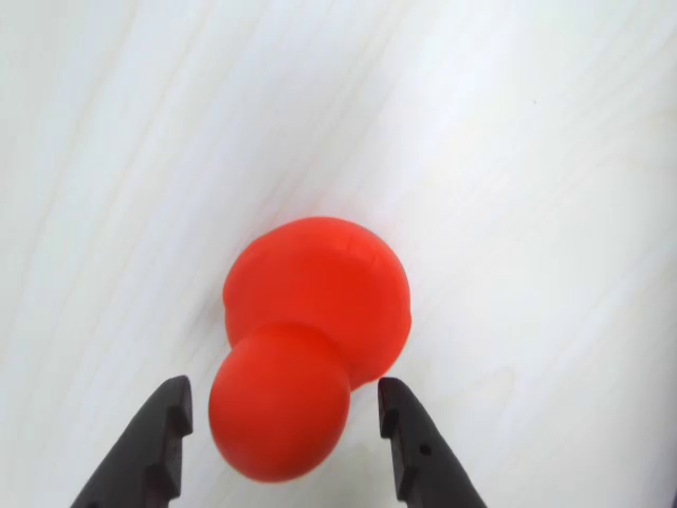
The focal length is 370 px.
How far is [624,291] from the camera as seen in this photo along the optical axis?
118mm

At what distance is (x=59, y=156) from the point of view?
0.125 meters

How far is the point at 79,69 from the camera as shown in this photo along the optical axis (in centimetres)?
11.9

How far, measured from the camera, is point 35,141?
124mm

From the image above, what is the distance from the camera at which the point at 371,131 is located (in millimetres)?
116

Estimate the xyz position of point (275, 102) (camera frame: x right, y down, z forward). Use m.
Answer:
(-0.011, -0.056, 0.116)

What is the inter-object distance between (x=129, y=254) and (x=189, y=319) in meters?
0.031

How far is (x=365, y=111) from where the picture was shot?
4.53 inches

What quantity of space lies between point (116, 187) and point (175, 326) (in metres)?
0.051

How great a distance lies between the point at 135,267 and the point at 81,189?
0.031 metres

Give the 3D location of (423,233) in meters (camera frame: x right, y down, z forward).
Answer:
(0.037, -0.014, 0.119)

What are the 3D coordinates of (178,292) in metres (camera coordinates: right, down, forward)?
(-0.046, 0.005, 0.128)

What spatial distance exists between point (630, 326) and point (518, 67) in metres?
0.090

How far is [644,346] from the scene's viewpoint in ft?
0.391

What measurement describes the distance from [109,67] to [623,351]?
0.192 meters

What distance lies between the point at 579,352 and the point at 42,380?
190 mm

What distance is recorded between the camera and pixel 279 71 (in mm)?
115

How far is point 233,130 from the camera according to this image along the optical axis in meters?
0.118
